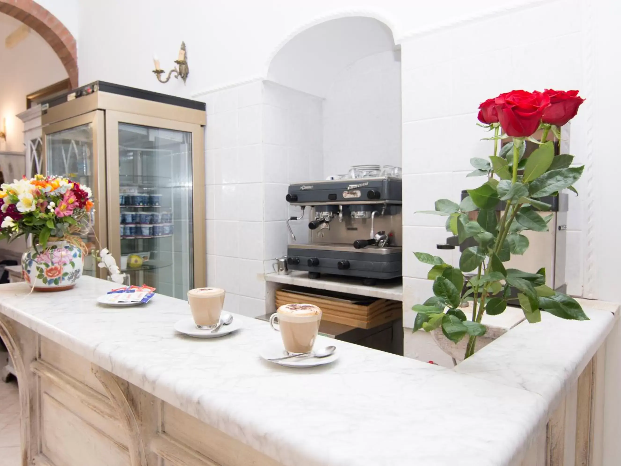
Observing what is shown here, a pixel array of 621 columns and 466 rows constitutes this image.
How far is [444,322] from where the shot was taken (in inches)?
34.8

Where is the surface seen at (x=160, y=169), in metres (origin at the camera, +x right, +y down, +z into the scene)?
(-1.05, -0.44, 3.22)

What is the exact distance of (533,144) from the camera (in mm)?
1644

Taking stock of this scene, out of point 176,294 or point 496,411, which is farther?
point 176,294

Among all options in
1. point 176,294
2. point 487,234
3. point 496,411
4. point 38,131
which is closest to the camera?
point 496,411

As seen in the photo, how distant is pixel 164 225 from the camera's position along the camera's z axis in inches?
127

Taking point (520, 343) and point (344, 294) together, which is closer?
point (520, 343)

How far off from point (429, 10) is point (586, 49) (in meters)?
0.74

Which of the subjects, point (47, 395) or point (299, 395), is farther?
point (47, 395)

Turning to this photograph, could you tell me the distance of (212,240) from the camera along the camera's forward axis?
3.31 m

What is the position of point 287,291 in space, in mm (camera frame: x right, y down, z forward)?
(-150, 383, 2998)

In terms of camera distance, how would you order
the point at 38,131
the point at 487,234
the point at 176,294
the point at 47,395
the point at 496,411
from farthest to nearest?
the point at 38,131, the point at 176,294, the point at 47,395, the point at 487,234, the point at 496,411

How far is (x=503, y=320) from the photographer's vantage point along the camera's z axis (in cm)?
140

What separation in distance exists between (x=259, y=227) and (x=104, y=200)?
0.96m

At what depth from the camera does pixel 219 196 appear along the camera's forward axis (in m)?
3.24

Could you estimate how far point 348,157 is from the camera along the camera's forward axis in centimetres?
331

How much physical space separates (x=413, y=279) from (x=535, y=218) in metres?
1.51

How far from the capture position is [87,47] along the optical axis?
414 cm

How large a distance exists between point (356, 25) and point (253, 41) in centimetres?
68

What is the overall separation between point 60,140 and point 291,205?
1733 millimetres

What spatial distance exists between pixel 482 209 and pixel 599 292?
1281 mm

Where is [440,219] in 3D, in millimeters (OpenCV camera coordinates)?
(631, -64, 2246)

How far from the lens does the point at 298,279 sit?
2831 mm
